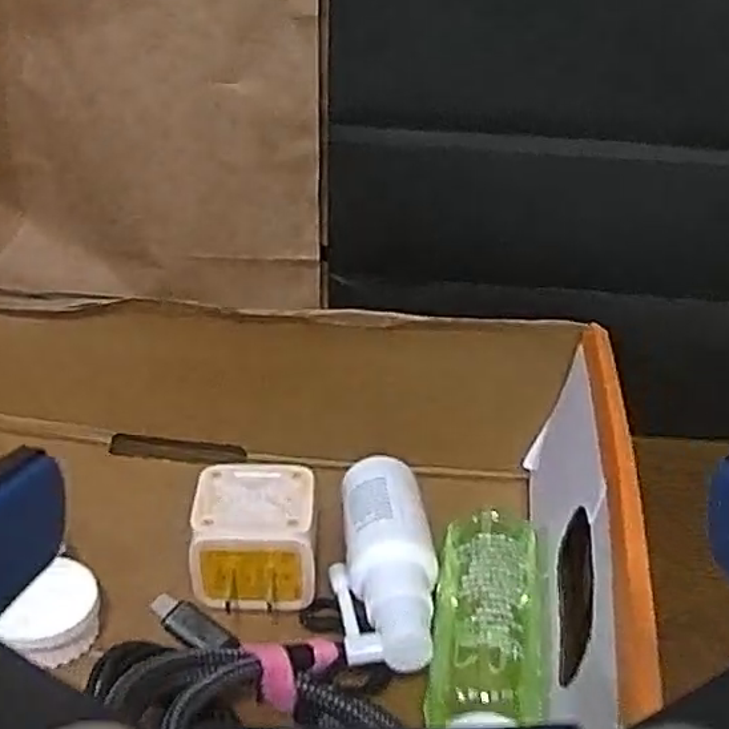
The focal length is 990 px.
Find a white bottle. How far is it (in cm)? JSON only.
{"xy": [390, 558], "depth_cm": 28.8}
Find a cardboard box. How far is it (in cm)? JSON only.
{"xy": [508, 414], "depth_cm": 37.0}
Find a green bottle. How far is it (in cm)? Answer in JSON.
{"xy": [487, 624], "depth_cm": 26.1}
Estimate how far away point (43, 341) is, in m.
0.39
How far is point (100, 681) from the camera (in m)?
0.24
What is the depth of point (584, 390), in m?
0.33
